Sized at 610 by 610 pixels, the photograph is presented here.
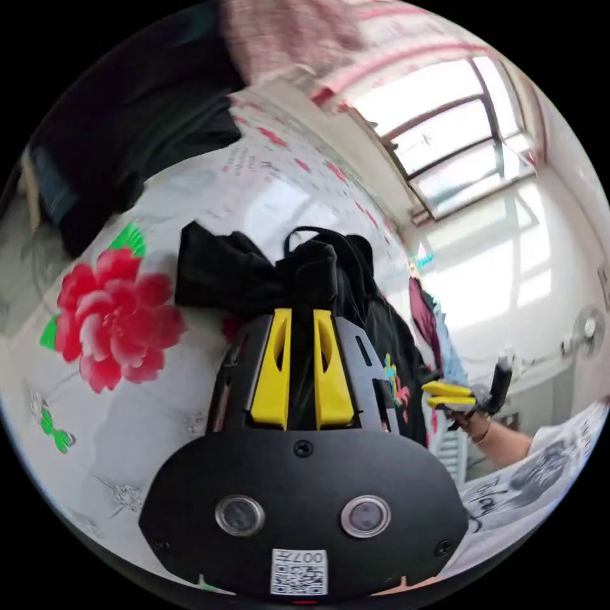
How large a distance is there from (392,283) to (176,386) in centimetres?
73.4

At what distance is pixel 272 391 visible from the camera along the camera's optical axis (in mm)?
69

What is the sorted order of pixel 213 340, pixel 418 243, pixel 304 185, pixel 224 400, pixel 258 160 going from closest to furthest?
1. pixel 224 400
2. pixel 213 340
3. pixel 258 160
4. pixel 304 185
5. pixel 418 243

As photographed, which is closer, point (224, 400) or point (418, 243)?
point (224, 400)

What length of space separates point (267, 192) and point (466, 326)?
1.84 m

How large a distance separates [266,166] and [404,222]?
199.6cm

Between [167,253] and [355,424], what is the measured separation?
0.22m

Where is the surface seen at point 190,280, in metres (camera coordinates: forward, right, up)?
(0.143, -0.108, 0.027)

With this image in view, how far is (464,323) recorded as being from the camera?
126.0 cm

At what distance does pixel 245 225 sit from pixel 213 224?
0.05 metres

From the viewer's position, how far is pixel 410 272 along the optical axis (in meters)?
1.19

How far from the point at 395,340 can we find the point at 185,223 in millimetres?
507

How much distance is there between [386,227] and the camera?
1.21 m

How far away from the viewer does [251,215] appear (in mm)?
260

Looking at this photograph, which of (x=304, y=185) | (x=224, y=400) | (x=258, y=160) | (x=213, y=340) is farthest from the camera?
(x=304, y=185)

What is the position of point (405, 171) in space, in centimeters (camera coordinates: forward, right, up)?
(135.0, 102.3, 143.5)

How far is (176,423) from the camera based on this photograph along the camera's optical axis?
0.11 metres

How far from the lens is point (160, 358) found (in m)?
0.12

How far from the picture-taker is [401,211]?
162.4 cm

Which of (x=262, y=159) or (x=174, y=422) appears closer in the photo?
(x=174, y=422)

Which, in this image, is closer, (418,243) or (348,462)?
(348,462)

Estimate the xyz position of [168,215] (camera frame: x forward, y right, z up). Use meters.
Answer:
(0.159, -0.169, 0.115)

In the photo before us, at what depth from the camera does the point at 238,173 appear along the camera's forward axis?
0.28m
